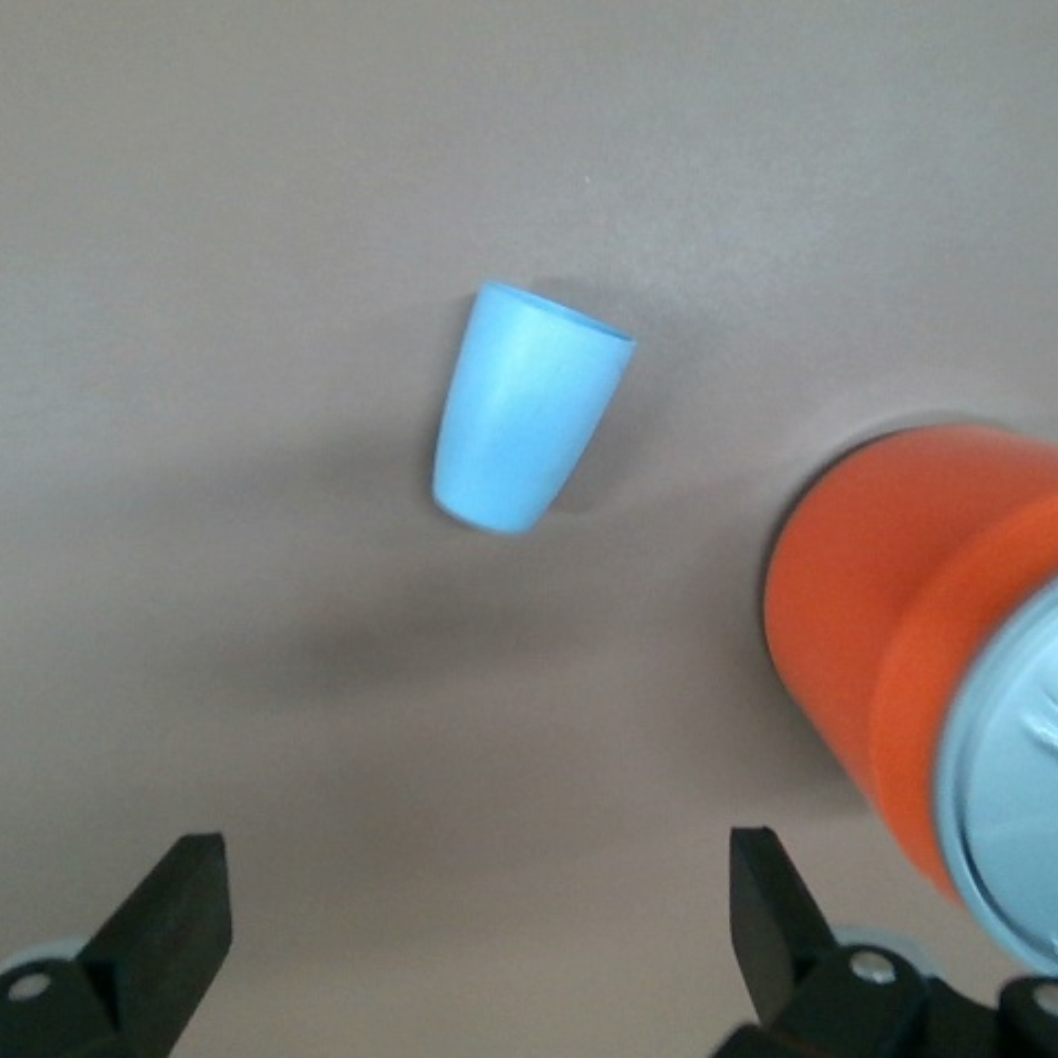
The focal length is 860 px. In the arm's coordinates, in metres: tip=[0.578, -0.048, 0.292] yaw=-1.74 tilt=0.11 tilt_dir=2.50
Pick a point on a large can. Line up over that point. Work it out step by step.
Large can: pixel (975, 640)
Going straight down, the gripper lands at: (539, 523)
Gap right in the image ≈ 0.144 m
Gap up in the image ≈ 0.001 m
Image right, in the arm's axes = (cos(yaw), sin(yaw)) = (cos(-1.74), sin(-1.74)) = (-0.168, -0.986)
Image up, in the arm's axes = (-sin(yaw), cos(yaw)) = (0.986, -0.168)
Move = gap right · image right + gap up · image up = 0.144 · (-0.168, -0.986) + 0.001 · (0.986, -0.168) = (-0.023, -0.142) m
New position = tip + move = (0.578, -0.048) + (-0.023, -0.142) = (0.555, -0.190) m
Distance to move = √((-0.023)² + (-0.142)²) = 0.144 m
Lined up already (within 0.02 m)? 0.144 ≥ 0.02, so no
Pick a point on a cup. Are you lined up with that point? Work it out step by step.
Cup: pixel (530, 408)
Going straight down, the gripper lands at: (539, 523)
Gap right in the image ≈ -0.001 m
Gap up in the image ≈ 0.066 m
Image right, in the arm's axes = (cos(yaw), sin(yaw)) = (cos(-1.74), sin(-1.74)) = (-0.168, -0.986)
Image up, in the arm's axes = (-sin(yaw), cos(yaw)) = (0.986, -0.168)
Move = gap right · image right + gap up · image up = -0.001 · (-0.168, -0.986) + 0.066 · (0.986, -0.168) = (0.065, -0.010) m
New position = tip + move = (0.578, -0.048) + (0.065, -0.010) = (0.643, -0.058) m
Distance to move = √(0.065² + (-0.010)²) = 0.066 m
Lined up (within 0.02 m)? 0.066 ≥ 0.02, so no
